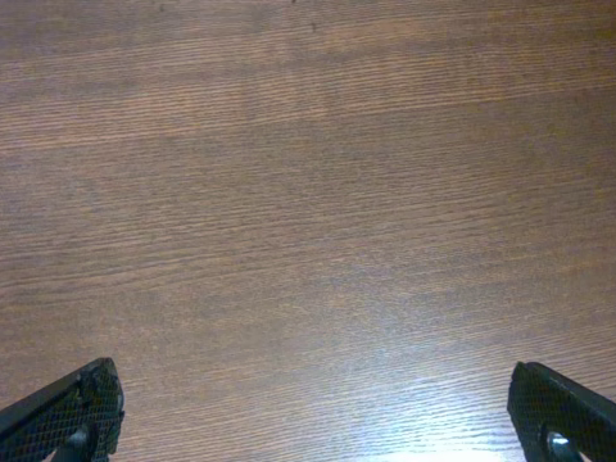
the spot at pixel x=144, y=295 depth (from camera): 28.9 cm
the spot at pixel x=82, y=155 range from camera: 28.9 cm
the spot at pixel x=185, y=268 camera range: 29.3 cm
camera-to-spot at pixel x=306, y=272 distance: 30.2 cm
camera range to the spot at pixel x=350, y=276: 30.6 cm
